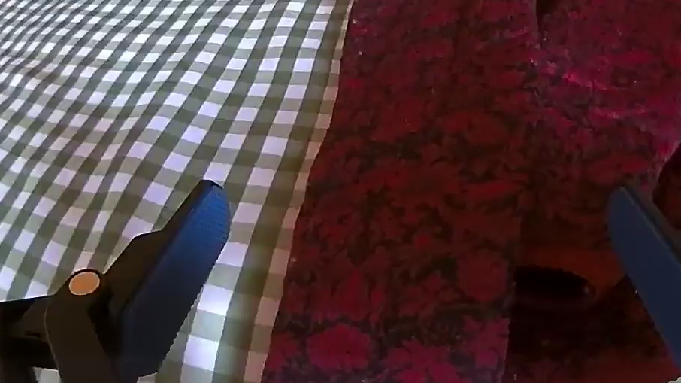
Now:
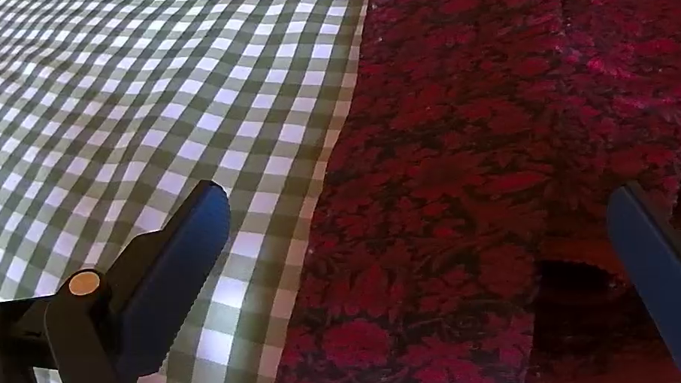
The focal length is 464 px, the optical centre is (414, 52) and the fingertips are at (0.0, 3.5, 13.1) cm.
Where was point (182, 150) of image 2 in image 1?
[167, 162]
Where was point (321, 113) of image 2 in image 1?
[303, 126]
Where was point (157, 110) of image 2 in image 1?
[142, 123]
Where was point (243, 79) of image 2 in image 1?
[227, 92]
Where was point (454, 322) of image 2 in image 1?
[433, 326]
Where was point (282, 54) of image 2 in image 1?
[265, 68]
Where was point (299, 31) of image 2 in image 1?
[281, 45]
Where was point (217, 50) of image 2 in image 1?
[201, 63]
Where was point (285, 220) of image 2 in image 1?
[268, 230]
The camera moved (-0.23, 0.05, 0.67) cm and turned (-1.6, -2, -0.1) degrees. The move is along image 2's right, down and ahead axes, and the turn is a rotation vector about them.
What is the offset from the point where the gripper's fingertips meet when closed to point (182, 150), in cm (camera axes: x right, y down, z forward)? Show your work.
Same point in image 1: (167, 162)
Lens distortion: too large to triangulate
Depth ≈ 25.8 cm
Right of the camera ≈ -14.4 cm
Down from the camera ≈ 6.1 cm
Offset = (right, down, depth) - fingertips = (-14.4, 6.1, 25.8) - (0.0, 3.5, 13.1) = (-14.4, 2.6, 12.7) cm
Would closing now pinch that exact spot? no
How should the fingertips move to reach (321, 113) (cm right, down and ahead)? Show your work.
Same point in image 1: (303, 126)
Lens distortion: small
Without the rotation = (303, 126) rotated by (1.6, 2, 0.1) degrees = (320, 112)
Shift in x = 320 - 321 = -1 px, too small to triangulate
Depth ≈ 29.1 cm
Right of the camera = (x - centre x) * depth / focal length = (321 - 414) * 29.1 / 464 = -5.8 cm
Down from the camera = (y - centre y) * depth / focal length = (113 - 52) * 29.1 / 464 = 3.8 cm
Offset = (right, down, depth) - fingertips = (-5.8, 3.8, 29.1) - (0.0, 3.5, 13.1) = (-5.8, 0.3, 16.0) cm
Would closing now pinch that exact spot? no
